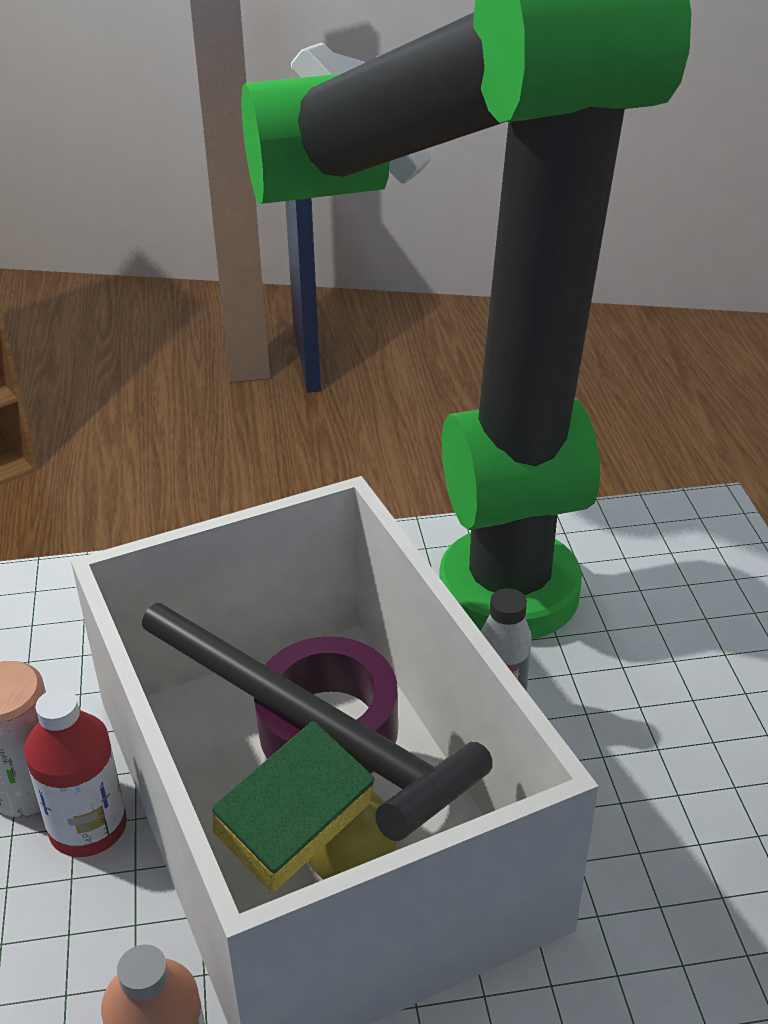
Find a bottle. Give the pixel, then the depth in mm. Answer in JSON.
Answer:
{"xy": [74, 777], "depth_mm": 910}

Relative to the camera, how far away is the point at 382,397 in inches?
126.14

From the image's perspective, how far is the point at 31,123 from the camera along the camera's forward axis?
348.0 centimetres

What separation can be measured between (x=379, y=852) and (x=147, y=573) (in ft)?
0.993

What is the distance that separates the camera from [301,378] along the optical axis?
328.0cm

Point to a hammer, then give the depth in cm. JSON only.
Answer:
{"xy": [346, 731], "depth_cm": 87.9}

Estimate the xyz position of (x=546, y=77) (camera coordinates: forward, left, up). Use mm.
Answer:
(781, -104, 279)

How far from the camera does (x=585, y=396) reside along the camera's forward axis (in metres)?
3.199

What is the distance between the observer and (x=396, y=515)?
2.816 m

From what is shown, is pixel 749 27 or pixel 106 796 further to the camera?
pixel 749 27

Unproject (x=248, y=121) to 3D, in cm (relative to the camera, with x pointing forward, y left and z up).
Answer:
(108.8, 12.1, 34.9)

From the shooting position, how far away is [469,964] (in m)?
0.870

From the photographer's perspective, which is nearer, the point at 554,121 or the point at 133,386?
the point at 554,121

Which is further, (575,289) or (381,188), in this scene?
(381,188)

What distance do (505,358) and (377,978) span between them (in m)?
0.478

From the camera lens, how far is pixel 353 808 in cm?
85.1

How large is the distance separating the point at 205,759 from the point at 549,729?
337mm

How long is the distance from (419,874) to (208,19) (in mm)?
2352

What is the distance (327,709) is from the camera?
0.894 meters
